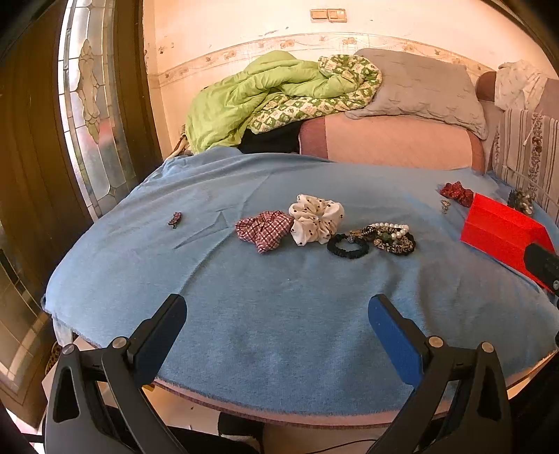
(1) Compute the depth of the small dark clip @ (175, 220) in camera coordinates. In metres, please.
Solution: approximately 0.389 metres
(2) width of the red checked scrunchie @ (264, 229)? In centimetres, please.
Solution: approximately 8.4 centimetres
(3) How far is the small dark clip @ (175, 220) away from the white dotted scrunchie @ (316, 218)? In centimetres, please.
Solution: approximately 27.3 centimetres
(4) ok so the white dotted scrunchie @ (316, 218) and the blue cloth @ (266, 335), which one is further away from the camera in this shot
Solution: the white dotted scrunchie
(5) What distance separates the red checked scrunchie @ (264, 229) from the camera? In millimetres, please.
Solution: approximately 296 millimetres
